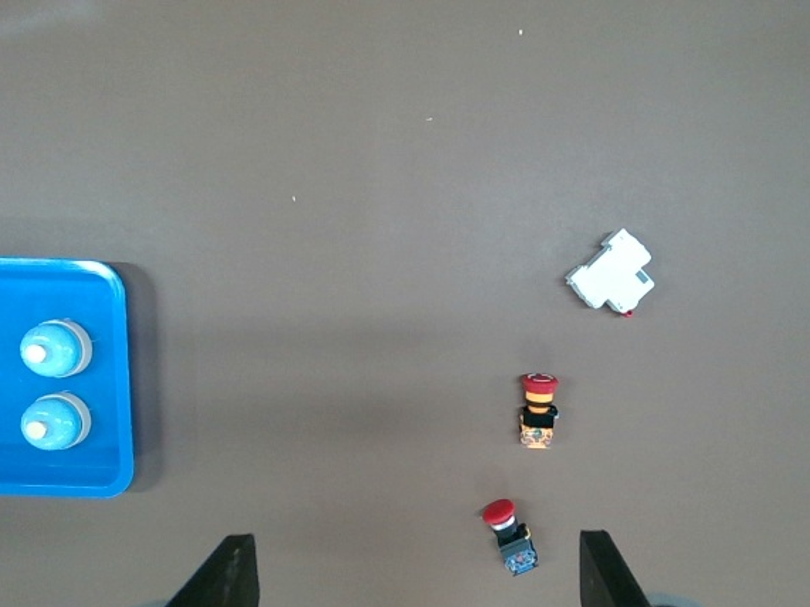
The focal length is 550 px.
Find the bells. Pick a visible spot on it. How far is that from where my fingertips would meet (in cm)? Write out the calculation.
Where the fingertips would meet: pixel (418, 542), depth ≈ 16.4 cm
Bells: pixel (56, 349), depth ≈ 57.8 cm
Ahead = object depth - fingertip depth = 57.8 - 16.4 = 41.4 cm
Right of the fingertips ≈ -41.3 cm
Down from the fingertips ≈ -5.2 cm
Distance = sqrt(ahead^2 + right^2 + down^2) = sqrt(41.4^2 + (-41.3)^2 + (-5.2)^2) = 58.7 cm
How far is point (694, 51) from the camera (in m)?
0.560
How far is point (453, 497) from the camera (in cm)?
63.0
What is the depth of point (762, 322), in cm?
59.6
